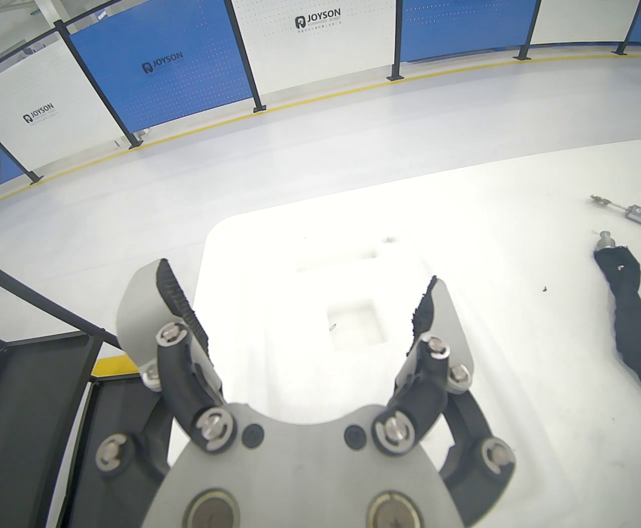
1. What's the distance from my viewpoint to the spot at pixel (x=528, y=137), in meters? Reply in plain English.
It's roughly 1.44m from the lens.
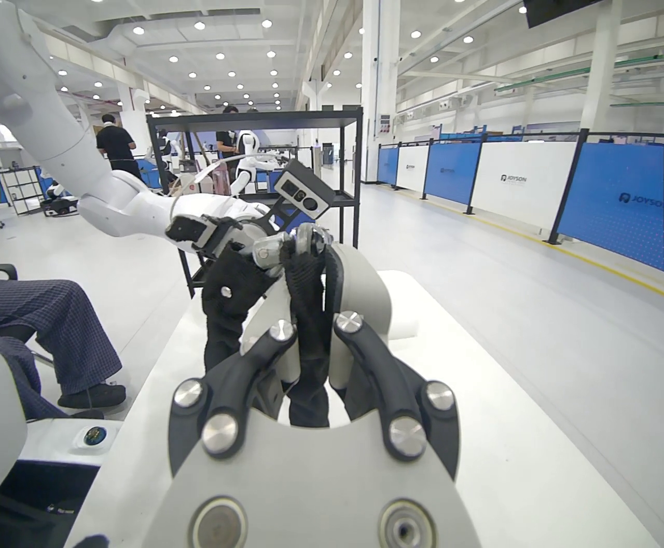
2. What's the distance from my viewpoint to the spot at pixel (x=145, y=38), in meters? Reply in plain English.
It's roughly 4.31m from the lens.
